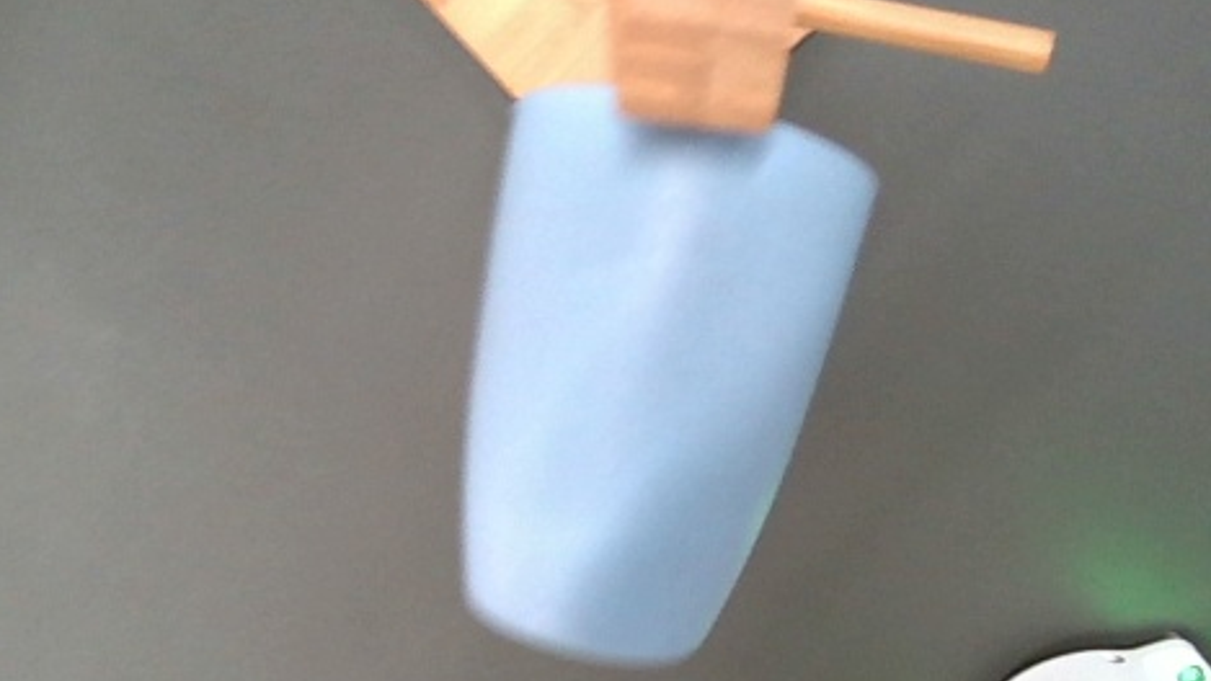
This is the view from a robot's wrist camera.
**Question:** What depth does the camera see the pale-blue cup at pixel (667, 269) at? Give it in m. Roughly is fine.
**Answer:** 0.17 m.

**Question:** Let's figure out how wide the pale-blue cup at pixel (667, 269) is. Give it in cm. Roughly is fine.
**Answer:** 6 cm.

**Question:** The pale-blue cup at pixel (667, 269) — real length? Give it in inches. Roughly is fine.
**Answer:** 4 in.

